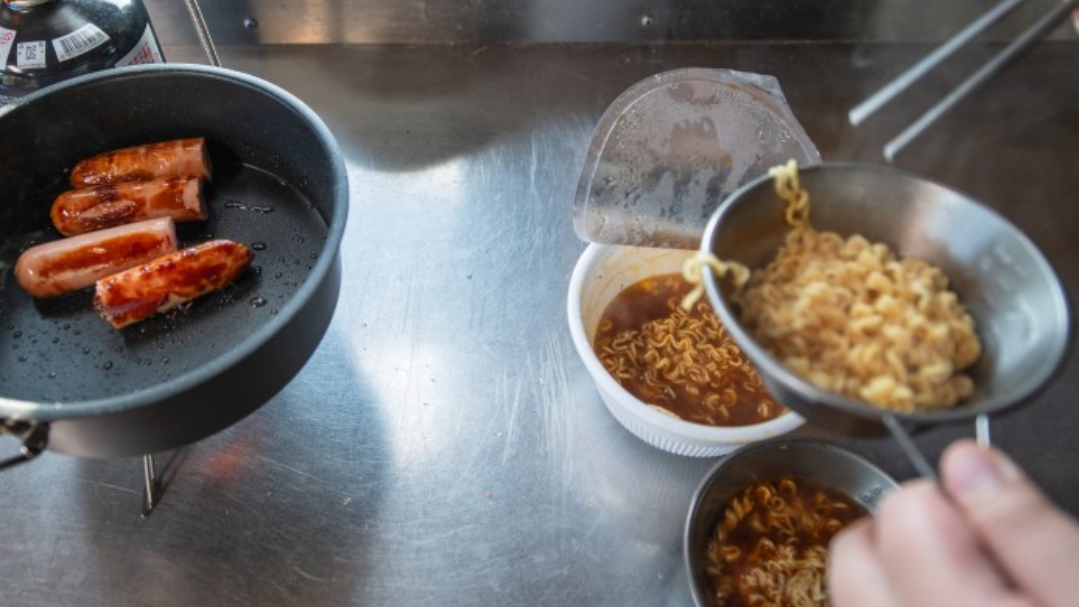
Identify the one closer to the camera: the metal chopsticks at [1029, 33] or the black frying pan at [61, 336].
The metal chopsticks.
distance camera the small stainless steel bowl at [927, 235]
Answer in inches.
~14.3 in.
How far is the spot at [351, 382] from me, looking through this camera? Answer in inches.
~19.0 in.
Which is the far one, the spot at [748, 246] or the spot at [511, 56]?
The spot at [511, 56].
Quick one: depth of the spot at [246, 178]? Answer in inches.
~19.5 in.
In the actual world, the small stainless steel bowl at [927, 235] is how far from the spot at [748, 246]? Answer in inches.
~2.4 in.
